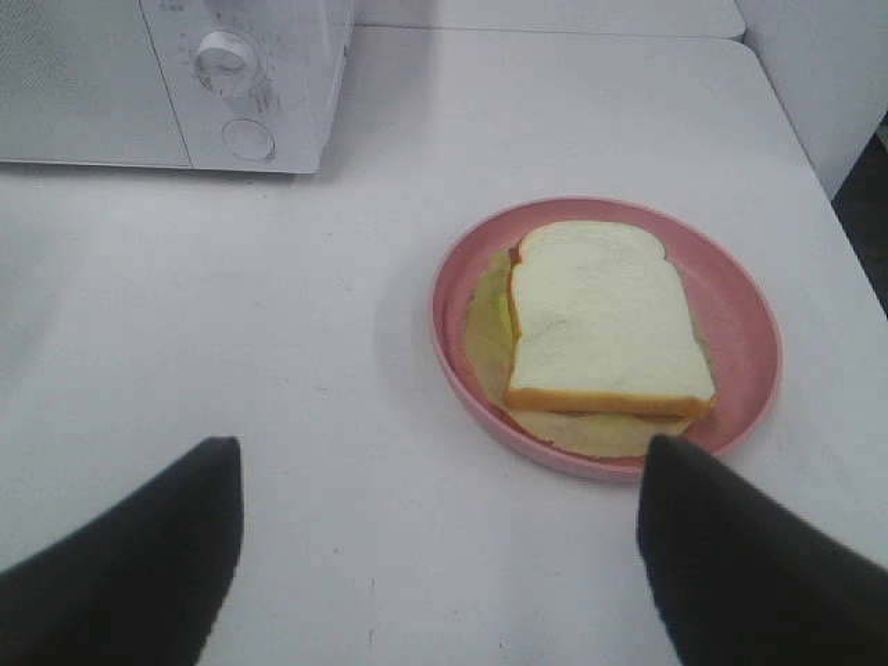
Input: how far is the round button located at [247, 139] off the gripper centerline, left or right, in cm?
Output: Left: 13 centimetres.
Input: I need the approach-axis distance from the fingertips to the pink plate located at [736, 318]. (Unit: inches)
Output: 12 inches.
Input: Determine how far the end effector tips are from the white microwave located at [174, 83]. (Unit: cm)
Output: 42 centimetres.
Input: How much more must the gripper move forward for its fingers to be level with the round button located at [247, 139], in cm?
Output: 41 centimetres.
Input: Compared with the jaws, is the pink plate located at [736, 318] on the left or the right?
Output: Right.
